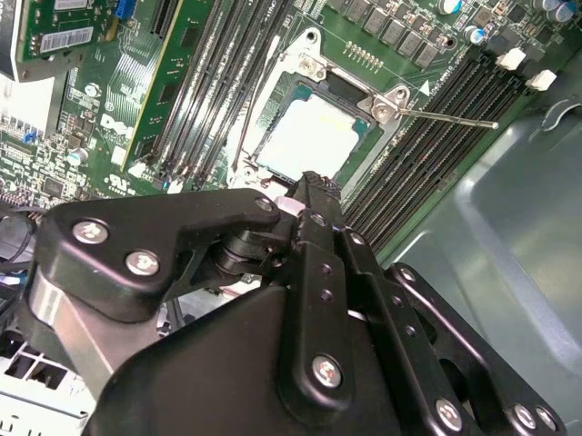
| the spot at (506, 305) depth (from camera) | 15 cm. |
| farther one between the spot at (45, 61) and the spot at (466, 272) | The spot at (466, 272). |
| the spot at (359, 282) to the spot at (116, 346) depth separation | 4 cm. |
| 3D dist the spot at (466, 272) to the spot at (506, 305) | 3 cm. |
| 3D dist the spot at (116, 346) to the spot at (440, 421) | 6 cm. |
